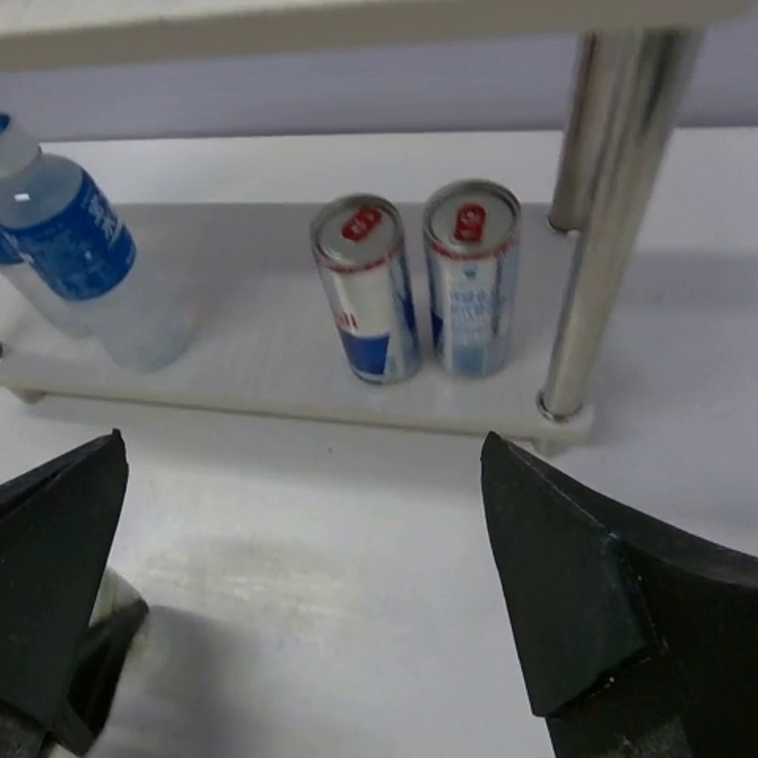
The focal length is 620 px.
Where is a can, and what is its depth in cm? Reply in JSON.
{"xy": [357, 236], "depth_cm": 33.8}
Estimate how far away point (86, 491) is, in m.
0.12
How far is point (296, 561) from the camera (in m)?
0.46
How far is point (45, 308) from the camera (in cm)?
49.0
